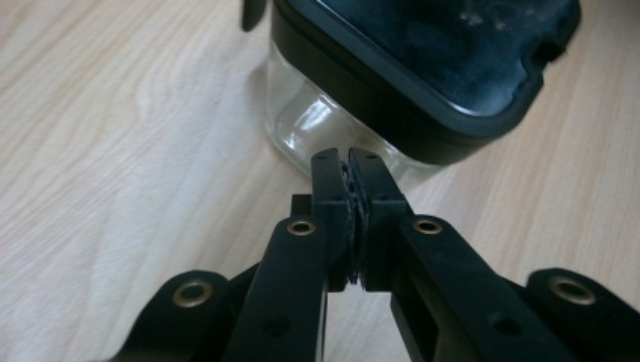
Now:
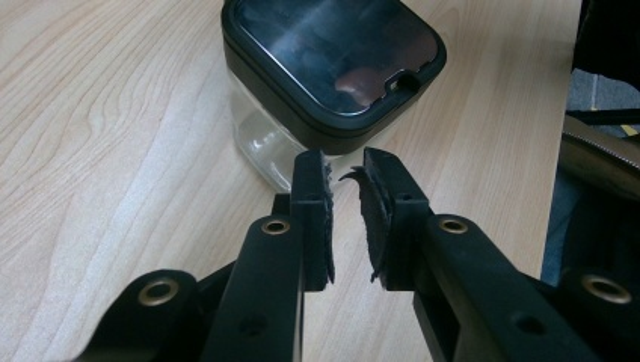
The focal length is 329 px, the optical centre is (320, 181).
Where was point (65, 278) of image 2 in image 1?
[108, 292]
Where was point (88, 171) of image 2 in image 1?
[134, 162]
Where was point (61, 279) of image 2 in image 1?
[103, 294]
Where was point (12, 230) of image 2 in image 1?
[50, 230]
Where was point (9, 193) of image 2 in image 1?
[46, 186]
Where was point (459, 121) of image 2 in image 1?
[564, 117]
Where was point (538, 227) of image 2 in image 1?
out of view
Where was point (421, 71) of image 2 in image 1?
moved
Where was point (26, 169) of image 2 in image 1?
[65, 157]
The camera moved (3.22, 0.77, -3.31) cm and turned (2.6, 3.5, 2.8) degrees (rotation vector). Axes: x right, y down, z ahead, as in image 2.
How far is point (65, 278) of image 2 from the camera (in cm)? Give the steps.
In image 1: (108, 292)
Lens distortion: small
With the camera's turn undone = (108, 292) rotated by (-2.6, -3.5, -2.8) degrees = (81, 326)
Shift in y = 326 - 278 = 48 px
Pixels from centre = 326 - 181 = 145 px
Depth = (focal length · move down - pixels from centre · move ahead) / shift = (329 · 0.77 - 145 · (-3.31)) / 48 = (253.33 - (-479.95)) / 48 = 733.28 / 48 = 15.3 cm
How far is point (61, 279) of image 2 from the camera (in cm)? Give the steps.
In image 1: (103, 294)
Lens distortion: small
With the camera's turn undone = (103, 294) rotated by (-2.6, -3.5, -2.8) degrees = (75, 328)
Shift in y = 328 - 279 = 49 px
Pixels from centre = 328 - 181 = 147 px
Depth = (focal length · move down - pixels from centre · move ahead) / shift = (329 · 0.77 - 147 · (-3.31)) / 49 = (253.33 - (-486.57)) / 49 = 739.9 / 49 = 15.1 cm
